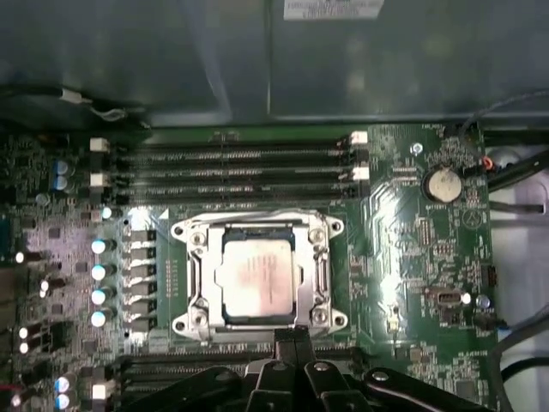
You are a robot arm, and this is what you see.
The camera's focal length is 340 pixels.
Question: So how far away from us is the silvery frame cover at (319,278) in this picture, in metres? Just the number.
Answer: 0.197

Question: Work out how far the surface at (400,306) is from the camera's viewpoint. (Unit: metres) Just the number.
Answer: 0.203

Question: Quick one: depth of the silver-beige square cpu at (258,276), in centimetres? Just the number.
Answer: 19.4

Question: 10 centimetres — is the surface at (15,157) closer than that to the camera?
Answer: no

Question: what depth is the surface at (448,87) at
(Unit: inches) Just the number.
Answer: 6.5

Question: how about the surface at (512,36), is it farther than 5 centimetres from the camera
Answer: yes

